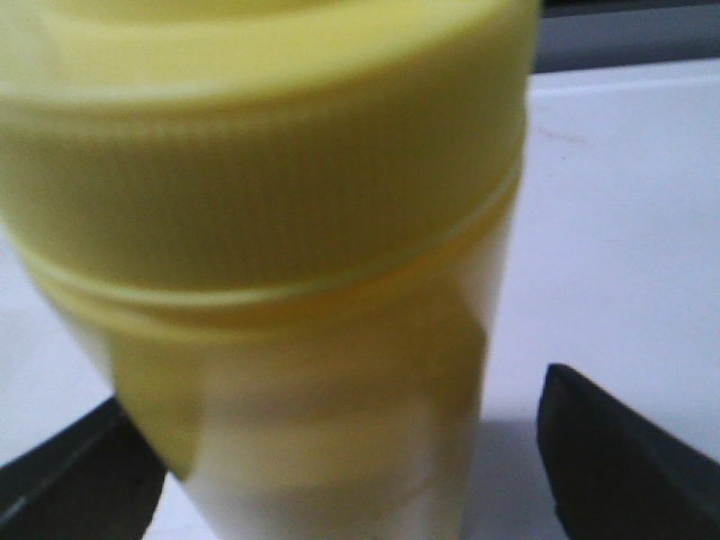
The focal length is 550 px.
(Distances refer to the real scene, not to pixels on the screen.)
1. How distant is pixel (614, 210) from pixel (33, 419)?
In the real scene, pixel (33, 419) and pixel (614, 210) are separated by 25.0 centimetres, point to point.
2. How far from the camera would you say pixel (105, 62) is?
Pixel (105, 62) has a depth from the camera of 15.6 centimetres.
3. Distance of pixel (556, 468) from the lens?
The distance from the camera to pixel (556, 468) is 10.4 centimetres.
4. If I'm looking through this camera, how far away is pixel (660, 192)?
Looking through the camera, pixel (660, 192) is about 24.7 centimetres away.
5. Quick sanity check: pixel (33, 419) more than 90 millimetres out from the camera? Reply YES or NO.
YES
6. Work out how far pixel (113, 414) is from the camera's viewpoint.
The estimated depth of pixel (113, 414) from the camera is 8.9 centimetres.
